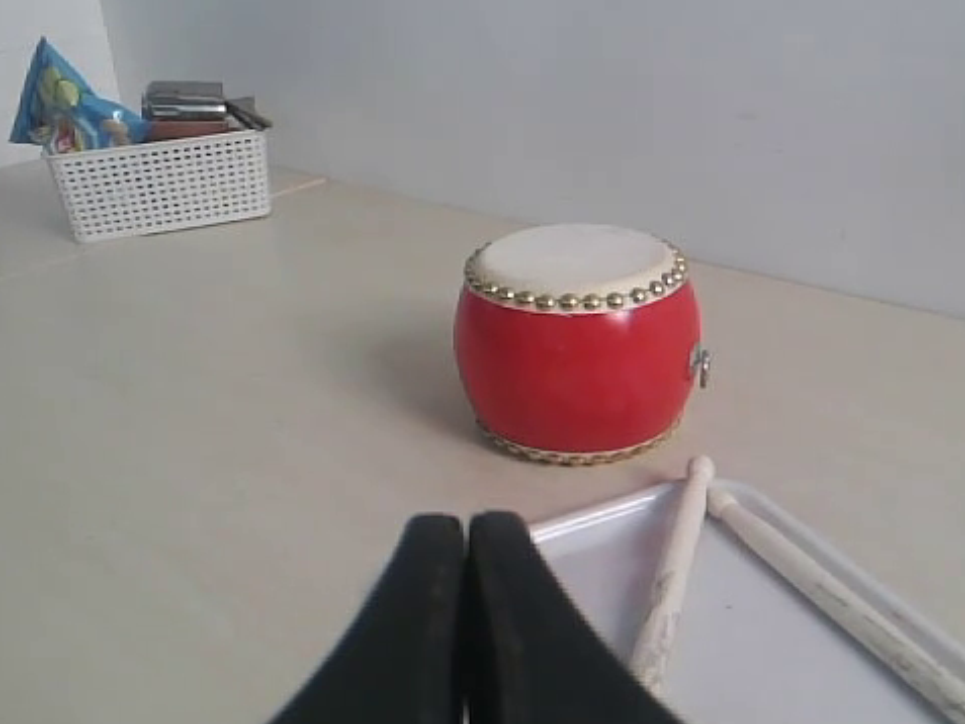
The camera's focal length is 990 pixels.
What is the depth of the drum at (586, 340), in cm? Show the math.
Physical size ≈ 13.6 cm
Opposite edges: (459, 371), (699, 313)
Size in pixels = √((699 − 459)² + (371 − 313)²) = 247 px
Depth = focal length × physical size / size in pixels = 990 × 13.6 / 247 = 54.5 cm
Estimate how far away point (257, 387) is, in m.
0.675
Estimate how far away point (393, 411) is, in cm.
62.7
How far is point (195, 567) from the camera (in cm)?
49.5
